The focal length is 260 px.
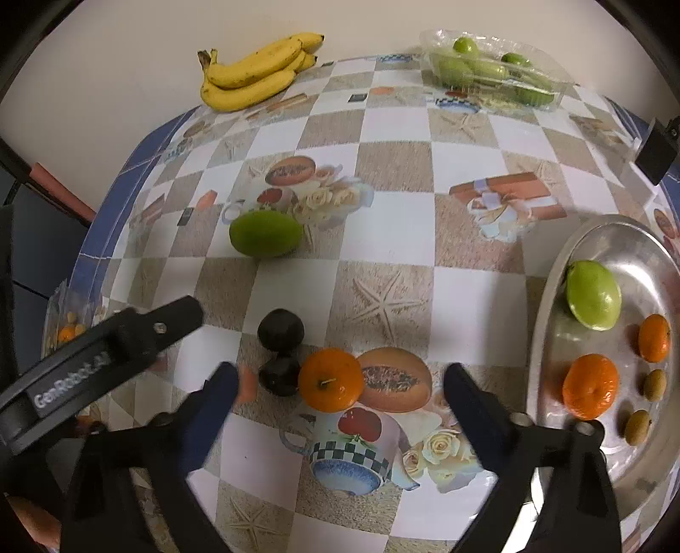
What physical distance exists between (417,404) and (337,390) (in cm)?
5.2

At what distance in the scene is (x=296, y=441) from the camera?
150 mm

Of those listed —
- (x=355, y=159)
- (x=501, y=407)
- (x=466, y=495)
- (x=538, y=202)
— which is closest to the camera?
(x=501, y=407)

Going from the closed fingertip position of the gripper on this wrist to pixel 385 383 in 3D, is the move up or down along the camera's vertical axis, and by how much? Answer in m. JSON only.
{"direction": "down", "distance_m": 0.019}

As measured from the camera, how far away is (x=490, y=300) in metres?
0.15

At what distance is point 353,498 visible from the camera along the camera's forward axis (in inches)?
5.05

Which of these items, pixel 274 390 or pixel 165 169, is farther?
pixel 165 169

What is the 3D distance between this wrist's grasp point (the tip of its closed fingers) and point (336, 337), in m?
0.04

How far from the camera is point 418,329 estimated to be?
156mm

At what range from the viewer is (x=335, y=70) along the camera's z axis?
0.967 ft

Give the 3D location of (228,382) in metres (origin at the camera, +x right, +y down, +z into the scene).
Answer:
(-0.043, 0.035, 0.092)

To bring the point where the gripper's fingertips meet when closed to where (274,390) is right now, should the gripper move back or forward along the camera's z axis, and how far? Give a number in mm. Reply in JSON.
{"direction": "forward", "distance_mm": 20}

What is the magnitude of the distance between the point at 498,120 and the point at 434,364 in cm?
25.1

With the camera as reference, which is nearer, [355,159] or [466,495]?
[466,495]

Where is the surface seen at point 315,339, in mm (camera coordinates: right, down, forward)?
(-15, 31, 171)

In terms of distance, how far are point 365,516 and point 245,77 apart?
0.51m

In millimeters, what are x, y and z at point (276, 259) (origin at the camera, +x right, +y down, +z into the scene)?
(-49, -26, 200)

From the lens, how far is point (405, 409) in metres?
0.14

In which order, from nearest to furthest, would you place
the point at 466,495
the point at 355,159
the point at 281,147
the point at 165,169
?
the point at 466,495 < the point at 355,159 < the point at 281,147 < the point at 165,169

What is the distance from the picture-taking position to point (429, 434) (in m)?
0.13

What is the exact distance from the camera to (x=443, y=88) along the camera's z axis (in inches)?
8.78

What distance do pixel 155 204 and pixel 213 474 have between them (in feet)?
1.15

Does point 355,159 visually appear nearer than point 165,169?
Yes

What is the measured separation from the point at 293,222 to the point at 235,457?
182 millimetres

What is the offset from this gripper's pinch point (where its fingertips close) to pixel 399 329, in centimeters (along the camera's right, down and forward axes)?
(3.7, -1.4, 3.0)

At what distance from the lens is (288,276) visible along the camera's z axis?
0.631ft
